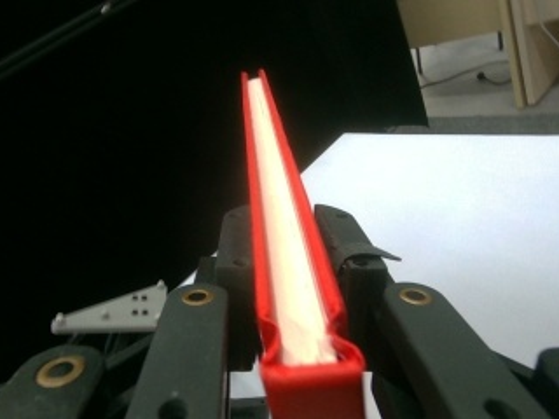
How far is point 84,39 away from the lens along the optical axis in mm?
1038

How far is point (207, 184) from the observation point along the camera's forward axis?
1324 millimetres

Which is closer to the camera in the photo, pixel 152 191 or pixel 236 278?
pixel 236 278

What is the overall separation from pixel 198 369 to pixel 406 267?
32.9cm

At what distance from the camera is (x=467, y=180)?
0.412m

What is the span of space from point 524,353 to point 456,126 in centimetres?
159.9

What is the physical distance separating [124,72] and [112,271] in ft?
2.028

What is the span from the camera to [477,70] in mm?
1986

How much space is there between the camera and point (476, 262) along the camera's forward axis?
1.078ft

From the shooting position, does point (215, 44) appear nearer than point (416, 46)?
Yes

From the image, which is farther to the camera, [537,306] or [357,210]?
[357,210]

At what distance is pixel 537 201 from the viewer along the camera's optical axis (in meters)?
0.350

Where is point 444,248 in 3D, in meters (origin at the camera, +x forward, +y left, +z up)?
(0.355, -0.148, -0.036)

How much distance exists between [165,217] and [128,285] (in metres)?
0.251

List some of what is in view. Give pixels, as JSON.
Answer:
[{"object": "red book", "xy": [292, 262]}]

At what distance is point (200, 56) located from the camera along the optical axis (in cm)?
123.4

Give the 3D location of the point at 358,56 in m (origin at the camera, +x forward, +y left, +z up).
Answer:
(1.442, -0.294, 0.572)

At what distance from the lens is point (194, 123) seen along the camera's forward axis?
4.140 feet
